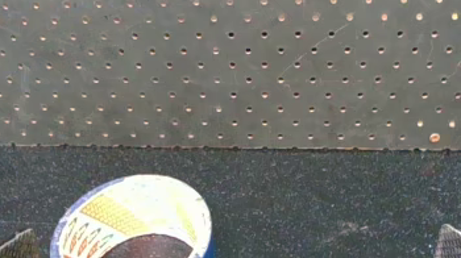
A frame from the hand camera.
[request] What is the current distance between the fingertips and the tape roll?
(A) 121 mm
(B) 383 mm
(C) 215 mm
[reply] (C)
